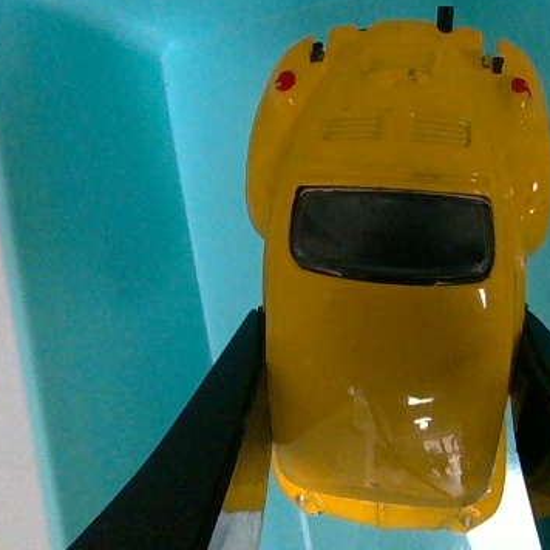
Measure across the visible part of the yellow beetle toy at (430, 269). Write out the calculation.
Actual span ≈ 3.4 cm
Edge pixels: (264, 269), (524, 269)
Span in pixels = 524 - 264 = 260 px
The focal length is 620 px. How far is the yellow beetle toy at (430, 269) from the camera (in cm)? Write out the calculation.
Depth = focal length * actual span / span in pixels = 620 * 3.4 / 260 = 8.1 cm
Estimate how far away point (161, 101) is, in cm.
25.9
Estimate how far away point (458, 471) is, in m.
0.081
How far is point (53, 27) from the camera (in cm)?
19.9
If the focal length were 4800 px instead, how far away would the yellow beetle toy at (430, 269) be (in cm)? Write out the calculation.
Depth = focal length * actual span / span in pixels = 4800 * 3.4 / 260 = 62.8 cm
